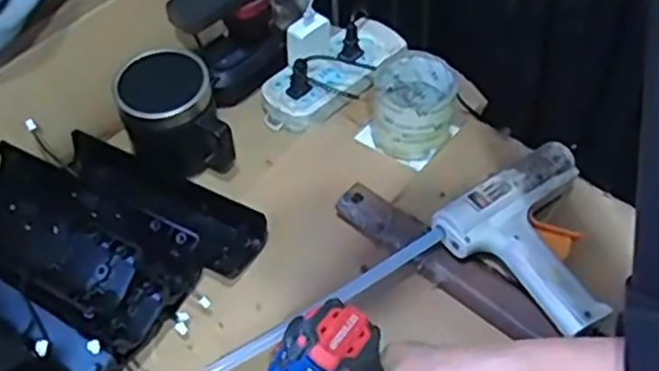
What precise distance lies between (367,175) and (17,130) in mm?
372

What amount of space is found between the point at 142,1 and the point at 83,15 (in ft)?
0.26

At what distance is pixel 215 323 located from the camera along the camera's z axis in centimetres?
65.8

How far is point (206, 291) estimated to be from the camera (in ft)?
2.22

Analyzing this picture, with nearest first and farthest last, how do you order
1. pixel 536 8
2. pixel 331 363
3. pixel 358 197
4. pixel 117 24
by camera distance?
pixel 331 363, pixel 358 197, pixel 117 24, pixel 536 8

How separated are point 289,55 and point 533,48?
0.40 meters

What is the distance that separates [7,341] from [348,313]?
0.28 metres

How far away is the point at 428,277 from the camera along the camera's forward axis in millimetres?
677

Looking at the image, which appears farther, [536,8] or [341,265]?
[536,8]

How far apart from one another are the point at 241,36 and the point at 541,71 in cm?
45.7

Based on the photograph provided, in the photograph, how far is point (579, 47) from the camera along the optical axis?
991 mm

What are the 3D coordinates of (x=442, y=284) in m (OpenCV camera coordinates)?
(0.106, 0.093, 0.672)

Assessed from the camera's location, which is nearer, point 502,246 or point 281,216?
point 502,246

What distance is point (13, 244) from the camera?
0.63m

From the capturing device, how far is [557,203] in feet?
2.47

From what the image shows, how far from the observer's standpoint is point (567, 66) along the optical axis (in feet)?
3.35

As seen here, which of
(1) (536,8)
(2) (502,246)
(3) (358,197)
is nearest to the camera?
(2) (502,246)

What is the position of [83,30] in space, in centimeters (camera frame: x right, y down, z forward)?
(-27.2, -17.0, 78.7)

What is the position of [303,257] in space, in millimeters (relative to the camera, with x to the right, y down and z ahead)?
(-26, 72, 710)

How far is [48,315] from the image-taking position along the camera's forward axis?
1.870 feet

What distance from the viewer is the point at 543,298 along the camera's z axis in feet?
2.07

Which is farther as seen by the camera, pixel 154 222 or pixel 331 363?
pixel 154 222

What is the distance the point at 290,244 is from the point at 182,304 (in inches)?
4.93
